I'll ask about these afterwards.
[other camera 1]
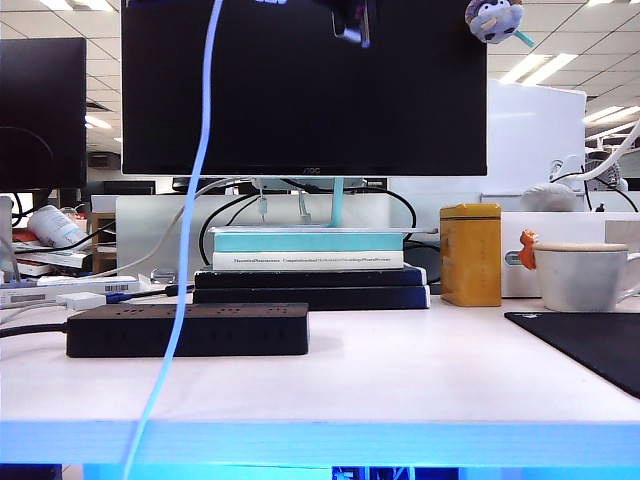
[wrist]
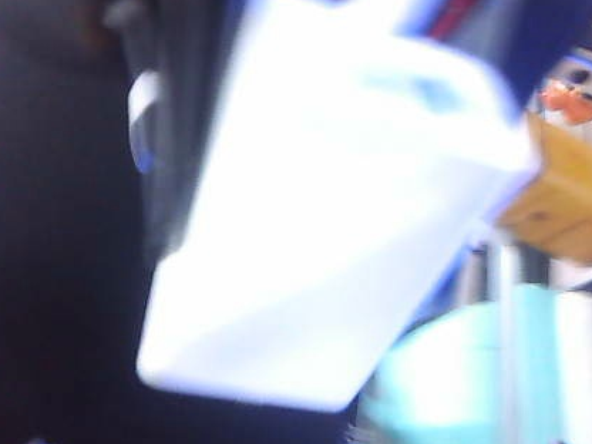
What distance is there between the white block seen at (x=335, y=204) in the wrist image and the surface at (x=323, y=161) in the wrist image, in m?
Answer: 0.008m
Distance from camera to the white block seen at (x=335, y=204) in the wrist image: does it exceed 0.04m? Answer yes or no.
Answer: Yes
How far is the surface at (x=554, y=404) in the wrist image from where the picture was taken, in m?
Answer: 0.387m
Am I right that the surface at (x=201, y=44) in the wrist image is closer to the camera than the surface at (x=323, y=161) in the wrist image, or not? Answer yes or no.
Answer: No
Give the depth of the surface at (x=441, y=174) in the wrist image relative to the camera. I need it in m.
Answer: 0.090m
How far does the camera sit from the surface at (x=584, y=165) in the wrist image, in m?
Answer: 0.449m
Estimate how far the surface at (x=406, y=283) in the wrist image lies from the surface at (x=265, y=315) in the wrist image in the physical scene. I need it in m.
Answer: 0.024m
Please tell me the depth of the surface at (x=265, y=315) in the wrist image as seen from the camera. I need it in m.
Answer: 0.110m
